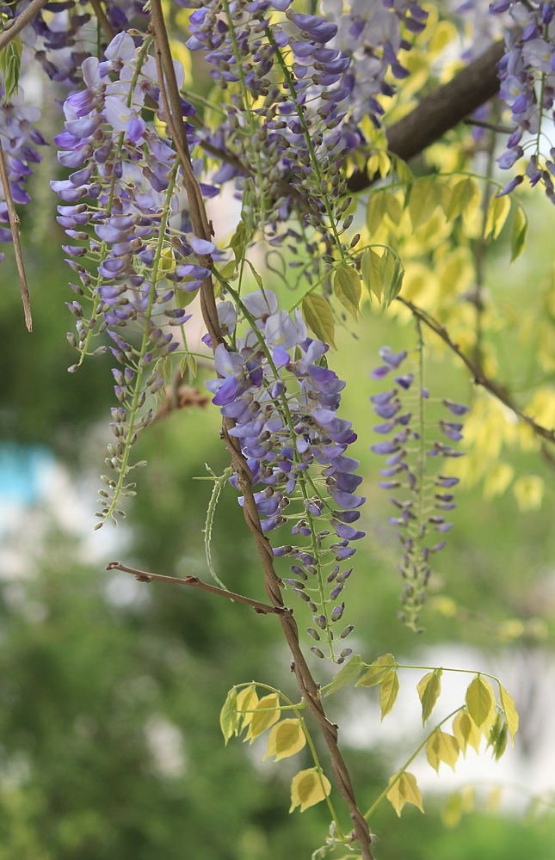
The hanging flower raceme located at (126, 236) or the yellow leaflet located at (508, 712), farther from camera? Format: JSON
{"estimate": "yellow leaflet"}
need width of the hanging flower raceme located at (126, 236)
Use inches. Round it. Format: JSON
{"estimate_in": 3}
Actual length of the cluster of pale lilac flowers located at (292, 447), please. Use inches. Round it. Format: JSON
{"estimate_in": 8}
